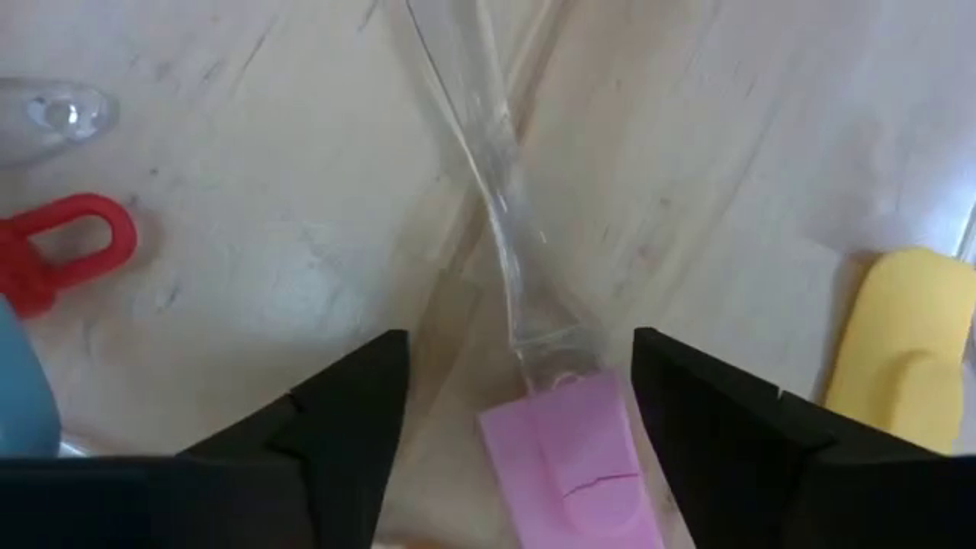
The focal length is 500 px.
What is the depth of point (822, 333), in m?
0.128
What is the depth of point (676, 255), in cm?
12.3
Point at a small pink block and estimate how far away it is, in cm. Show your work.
Location: (572, 459)
Edge pixels: (503, 494), (636, 458)
Apparent size = sqrt((636 - 503)**2 + (494 - 458)**2) = 138 px
True size ~ 3.2 cm
Distance = focal length * true size / apparent size = 500 * 3.2 / 138 = 11.6 cm
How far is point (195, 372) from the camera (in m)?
0.107
